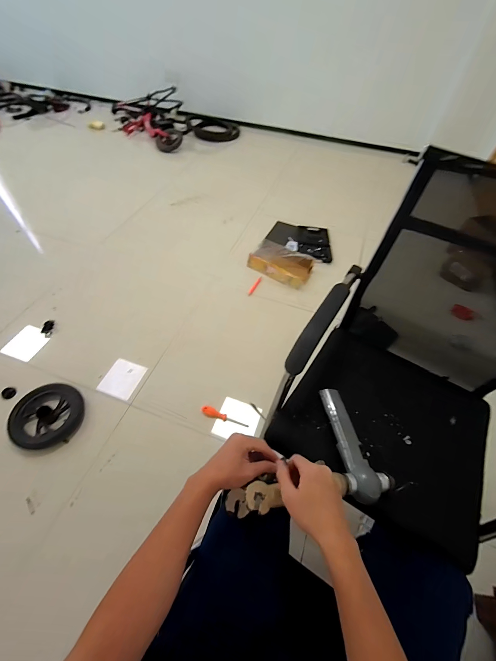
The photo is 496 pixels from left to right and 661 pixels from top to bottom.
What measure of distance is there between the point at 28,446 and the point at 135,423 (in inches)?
14.38

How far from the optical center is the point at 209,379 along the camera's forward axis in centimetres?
128.1

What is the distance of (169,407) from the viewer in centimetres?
121.9

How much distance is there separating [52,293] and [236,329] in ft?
3.310

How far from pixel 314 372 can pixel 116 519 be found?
857 mm

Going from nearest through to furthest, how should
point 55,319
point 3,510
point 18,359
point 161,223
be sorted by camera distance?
point 3,510 → point 18,359 → point 55,319 → point 161,223

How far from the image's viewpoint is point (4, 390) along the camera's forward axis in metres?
1.211

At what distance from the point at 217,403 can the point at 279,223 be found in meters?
1.360

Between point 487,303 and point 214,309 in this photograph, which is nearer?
point 214,309

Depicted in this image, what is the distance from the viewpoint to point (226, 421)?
47.42 inches

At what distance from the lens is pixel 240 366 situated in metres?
1.326

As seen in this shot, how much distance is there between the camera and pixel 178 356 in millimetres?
1327

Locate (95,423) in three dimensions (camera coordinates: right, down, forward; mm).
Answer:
(-609, 371, 1158)

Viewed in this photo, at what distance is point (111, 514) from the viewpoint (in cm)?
100.9

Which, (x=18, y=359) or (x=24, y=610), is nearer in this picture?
(x=24, y=610)

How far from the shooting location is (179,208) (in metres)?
2.000

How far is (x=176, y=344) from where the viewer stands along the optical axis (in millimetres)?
1352

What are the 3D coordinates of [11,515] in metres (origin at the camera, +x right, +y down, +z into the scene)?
(-0.773, 0.607, 0.952)

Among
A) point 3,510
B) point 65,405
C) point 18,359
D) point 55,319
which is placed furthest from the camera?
point 55,319

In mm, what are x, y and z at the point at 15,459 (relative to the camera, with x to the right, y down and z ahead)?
(-837, 467, 1049)

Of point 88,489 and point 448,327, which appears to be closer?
point 88,489

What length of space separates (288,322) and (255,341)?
0.226 meters

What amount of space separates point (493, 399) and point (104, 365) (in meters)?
1.818
